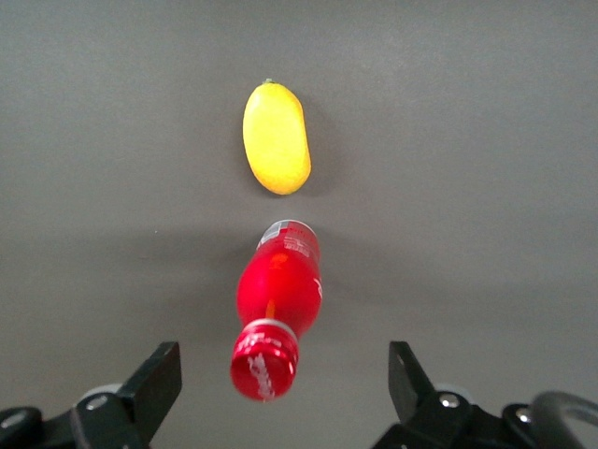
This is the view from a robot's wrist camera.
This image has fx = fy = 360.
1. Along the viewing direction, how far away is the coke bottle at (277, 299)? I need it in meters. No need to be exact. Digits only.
0.18
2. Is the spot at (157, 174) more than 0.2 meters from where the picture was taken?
Yep.
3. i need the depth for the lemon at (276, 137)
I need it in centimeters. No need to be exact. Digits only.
26
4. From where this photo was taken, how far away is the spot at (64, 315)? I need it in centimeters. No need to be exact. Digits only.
33
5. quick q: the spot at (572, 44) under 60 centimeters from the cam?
Yep.
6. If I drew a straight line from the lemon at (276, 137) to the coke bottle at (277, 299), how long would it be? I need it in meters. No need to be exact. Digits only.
0.12
